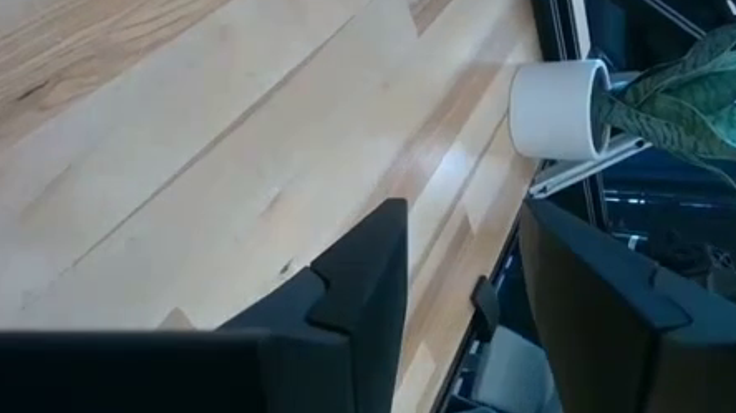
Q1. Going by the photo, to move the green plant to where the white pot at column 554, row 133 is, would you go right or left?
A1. left

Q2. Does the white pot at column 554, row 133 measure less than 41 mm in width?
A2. no

